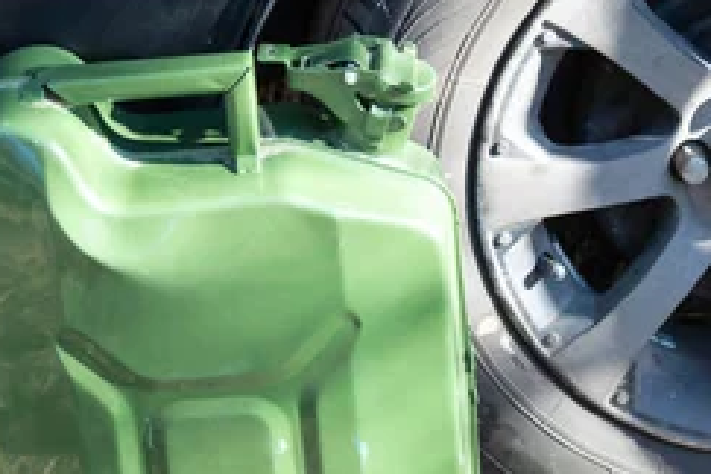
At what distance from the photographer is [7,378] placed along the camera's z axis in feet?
7.87

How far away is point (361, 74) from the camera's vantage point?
7.70 ft

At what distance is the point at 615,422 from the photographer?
271cm

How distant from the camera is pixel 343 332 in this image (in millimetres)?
2399

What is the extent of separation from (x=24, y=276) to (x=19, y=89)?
8.5 inches

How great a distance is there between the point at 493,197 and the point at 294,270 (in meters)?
0.35

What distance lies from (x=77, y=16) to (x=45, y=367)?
1.37 feet

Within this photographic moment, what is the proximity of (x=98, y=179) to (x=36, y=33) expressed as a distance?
21 centimetres

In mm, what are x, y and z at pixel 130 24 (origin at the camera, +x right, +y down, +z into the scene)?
(-267, -252, 2409)

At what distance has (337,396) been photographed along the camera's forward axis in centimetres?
243

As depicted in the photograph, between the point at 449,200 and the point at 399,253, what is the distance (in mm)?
90

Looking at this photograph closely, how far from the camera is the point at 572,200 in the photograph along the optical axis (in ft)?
8.53

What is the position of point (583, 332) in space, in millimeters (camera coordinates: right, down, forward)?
(292, 122, 2649)

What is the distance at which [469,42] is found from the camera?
2.53m

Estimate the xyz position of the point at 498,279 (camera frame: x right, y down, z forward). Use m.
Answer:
(0.18, 0.05, 2.62)

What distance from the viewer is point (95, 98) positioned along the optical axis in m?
2.32

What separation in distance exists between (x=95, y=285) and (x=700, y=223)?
79 centimetres

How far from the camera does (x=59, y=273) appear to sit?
234 cm
